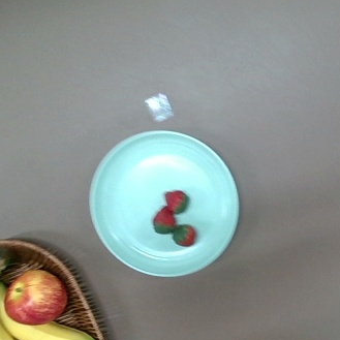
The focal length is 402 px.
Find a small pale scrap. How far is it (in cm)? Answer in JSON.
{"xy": [159, 106], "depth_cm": 53.5}
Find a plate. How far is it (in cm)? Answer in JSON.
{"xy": [131, 179], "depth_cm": 55.0}
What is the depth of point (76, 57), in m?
0.524
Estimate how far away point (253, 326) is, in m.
0.598
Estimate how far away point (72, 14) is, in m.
0.513
